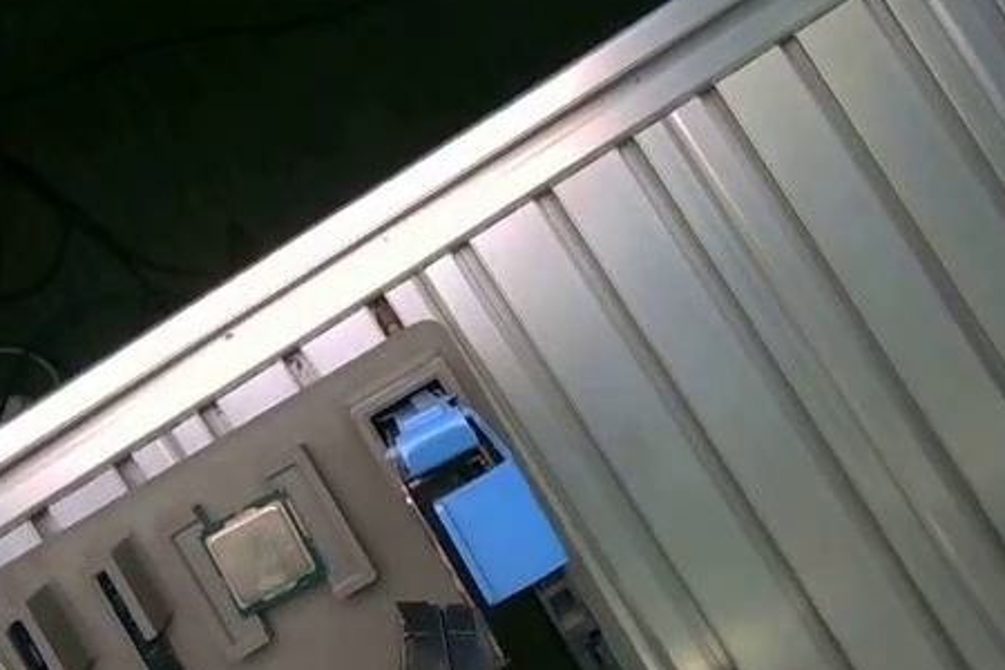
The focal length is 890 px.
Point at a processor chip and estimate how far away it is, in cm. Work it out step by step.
Location: (260, 550)
Endpoints: (241, 515), (284, 595)
Span in pixels = sqrt((284 - 241)^2 + (595 - 515)^2) = 91 px
Actual span: about 3.5 cm
Distance = focal length * actual span / span in pixels = 890 * 3.5 / 91 = 34.2 cm
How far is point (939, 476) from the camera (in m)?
0.357
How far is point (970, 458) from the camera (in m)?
0.356
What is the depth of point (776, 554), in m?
0.357
